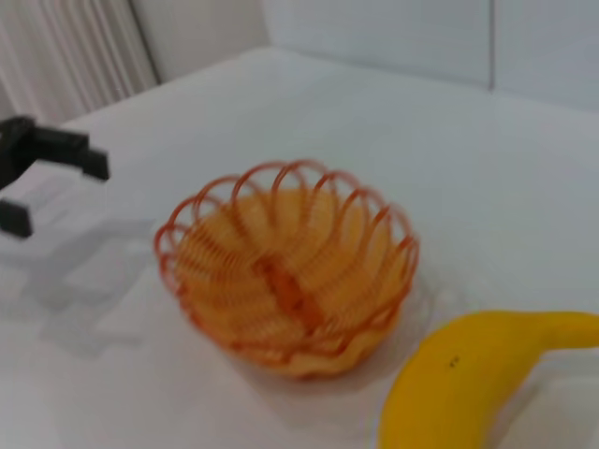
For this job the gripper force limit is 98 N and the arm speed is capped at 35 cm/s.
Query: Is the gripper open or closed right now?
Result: It looks open.
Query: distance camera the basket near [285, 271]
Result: Looks like 35.1 centimetres.
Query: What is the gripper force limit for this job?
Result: The gripper force limit is 98 N.
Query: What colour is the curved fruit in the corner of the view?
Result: It is yellow.
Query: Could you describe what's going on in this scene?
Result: A round woven basket with a looped rim sits on a white surface, with a banana in the lower right corner. Dark gripper-like parts show at the left edge, and there is a pale wall in the background. The picture is somewhat blurry.
